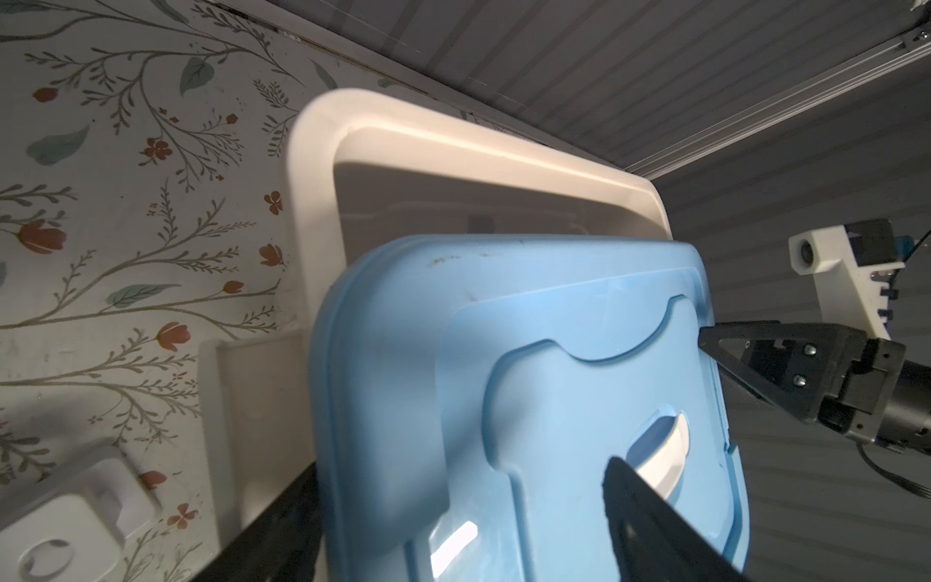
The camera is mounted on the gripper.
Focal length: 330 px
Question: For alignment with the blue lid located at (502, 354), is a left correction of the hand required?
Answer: no

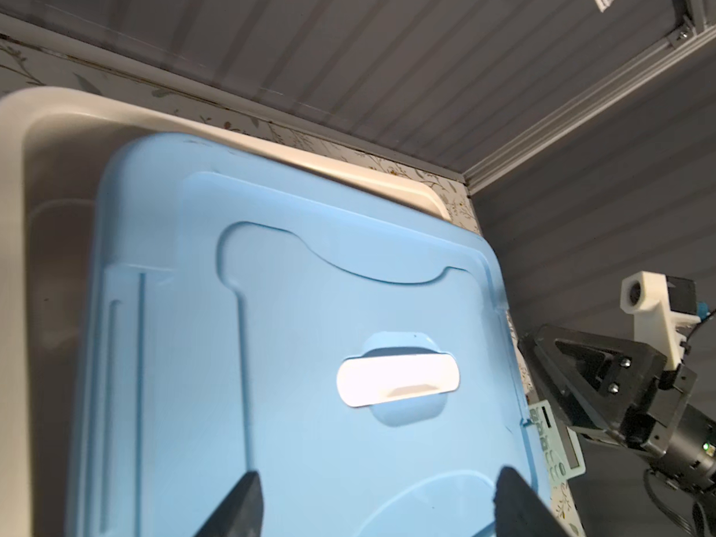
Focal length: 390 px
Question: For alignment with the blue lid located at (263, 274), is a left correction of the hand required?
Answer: yes

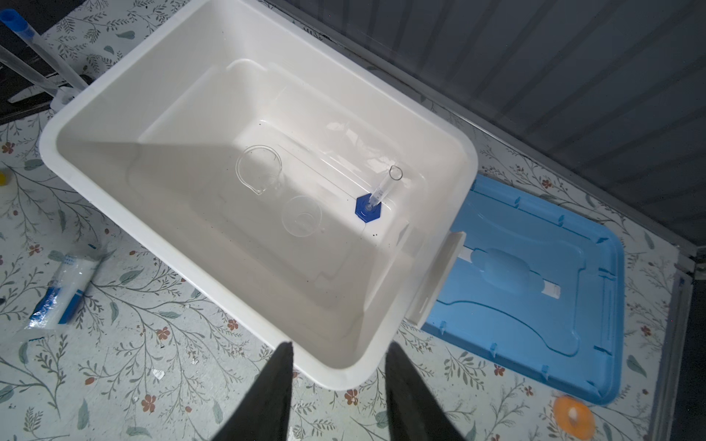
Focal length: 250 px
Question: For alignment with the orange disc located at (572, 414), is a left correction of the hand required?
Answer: no

